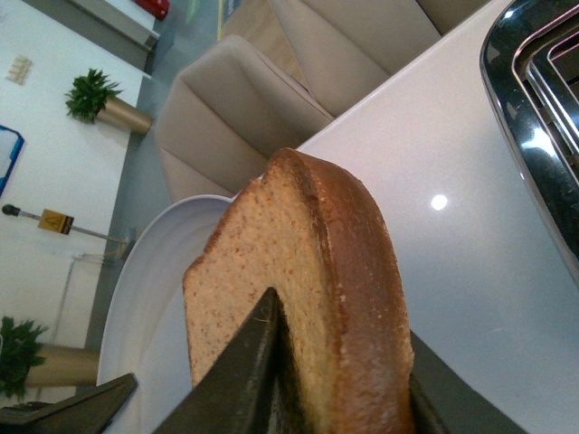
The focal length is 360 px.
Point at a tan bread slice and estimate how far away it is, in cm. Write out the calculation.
Pixel: (304, 234)
Edges: (293, 150), (301, 404)
Apparent size = sqrt((301 - 293)^2 + (404 - 150)^2) = 254 px
Real size ≈ 5.9 cm
Depth = focal length * real size / apparent size = 360 * 5.9 / 254 = 8.4 cm
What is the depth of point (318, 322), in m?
0.070
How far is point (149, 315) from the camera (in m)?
0.257
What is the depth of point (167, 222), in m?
0.232
